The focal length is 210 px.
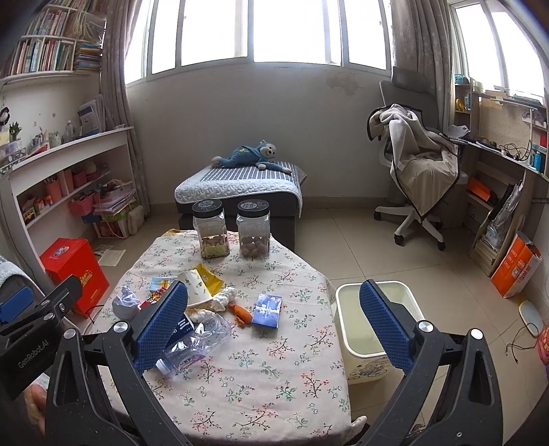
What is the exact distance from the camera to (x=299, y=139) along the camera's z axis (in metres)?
1.339

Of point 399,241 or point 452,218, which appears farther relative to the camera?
point 452,218

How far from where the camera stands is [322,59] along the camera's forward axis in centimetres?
111.1

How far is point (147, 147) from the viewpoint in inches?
50.79

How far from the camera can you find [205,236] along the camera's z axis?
60.6 cm

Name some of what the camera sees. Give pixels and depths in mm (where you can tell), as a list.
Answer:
- office chair (406, 91): 1046 mm
- cream bin (371, 329)

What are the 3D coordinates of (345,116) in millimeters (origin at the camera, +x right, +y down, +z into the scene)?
(481, -742, 1260)

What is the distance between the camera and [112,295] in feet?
1.527

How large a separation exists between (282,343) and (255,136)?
4.122 ft

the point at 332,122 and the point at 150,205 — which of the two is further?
the point at 150,205

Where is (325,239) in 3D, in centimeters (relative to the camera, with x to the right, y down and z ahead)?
(29.1, 8.8, 119.6)

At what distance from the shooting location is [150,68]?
100.4cm

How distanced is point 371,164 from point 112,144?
1.809 m

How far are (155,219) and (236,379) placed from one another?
1.457 m

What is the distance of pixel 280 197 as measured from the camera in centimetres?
86.1

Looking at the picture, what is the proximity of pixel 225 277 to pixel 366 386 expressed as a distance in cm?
53.2

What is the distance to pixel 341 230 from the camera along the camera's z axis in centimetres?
128.5

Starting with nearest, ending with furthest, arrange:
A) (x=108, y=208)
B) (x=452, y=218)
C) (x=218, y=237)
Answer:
(x=218, y=237)
(x=108, y=208)
(x=452, y=218)
